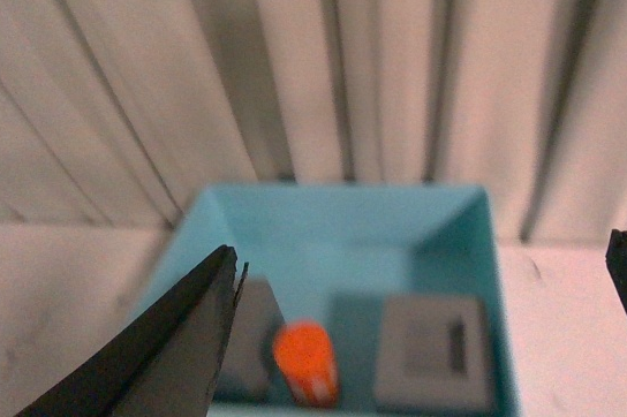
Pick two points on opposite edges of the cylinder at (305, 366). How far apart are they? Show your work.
Actual size ≈ 4.4 cm
Opposite edges: (281, 371), (335, 360)
Size in the image = √((335 - 281)² + (371 - 360)²) = 55 px
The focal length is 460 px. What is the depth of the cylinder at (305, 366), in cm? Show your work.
Depth = focal length × actual size / size in the image = 460 × 4.4 / 55 = 36.8 cm
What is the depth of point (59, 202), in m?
0.588
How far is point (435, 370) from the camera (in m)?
0.341
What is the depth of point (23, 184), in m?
0.568
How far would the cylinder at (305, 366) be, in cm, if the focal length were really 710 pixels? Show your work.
Depth = focal length × actual size / size in the image = 710 × 4.4 / 55 = 56.8 cm
